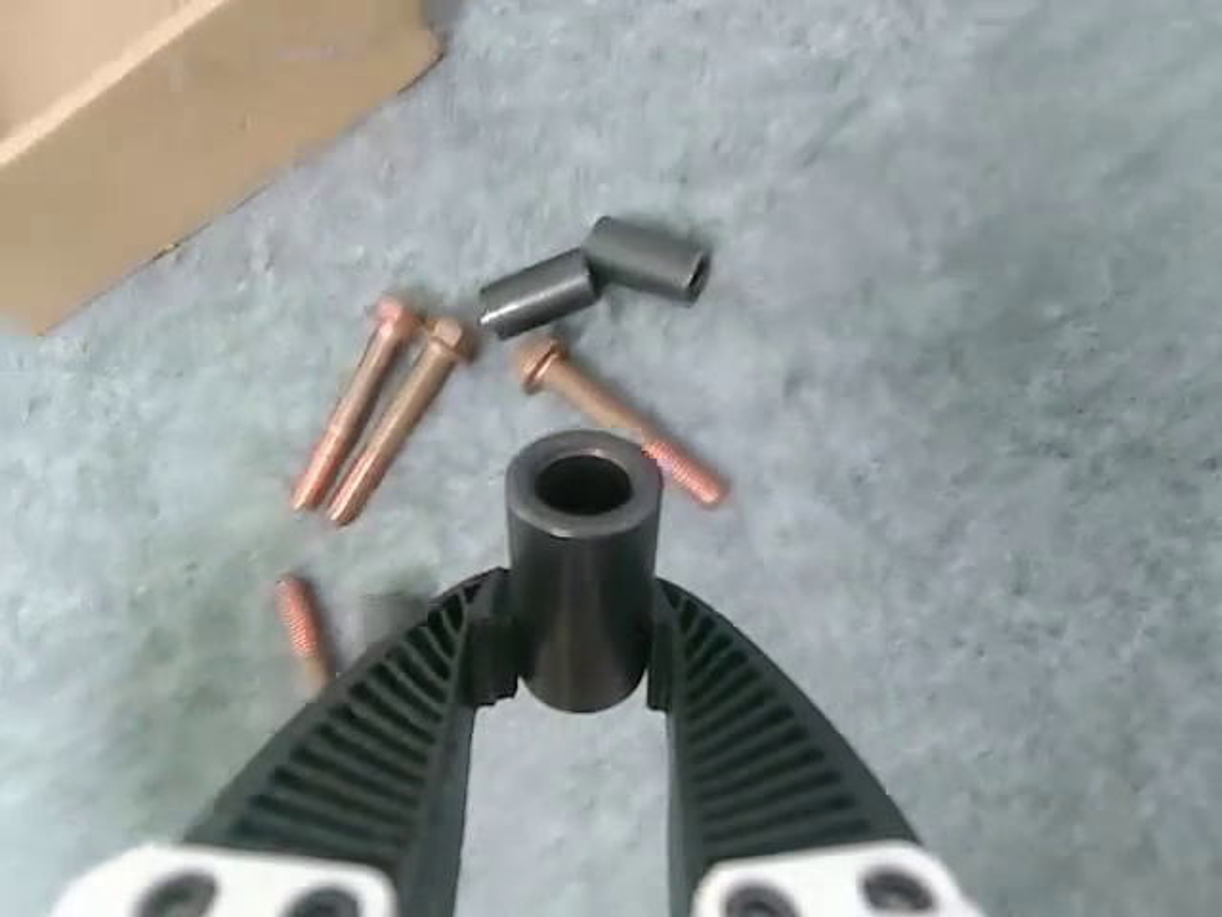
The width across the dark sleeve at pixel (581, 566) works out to 1.9 centimetres.
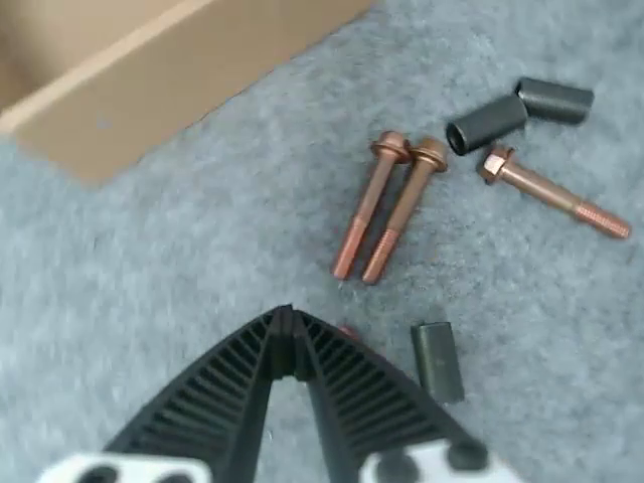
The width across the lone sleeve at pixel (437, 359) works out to 1.8 centimetres.
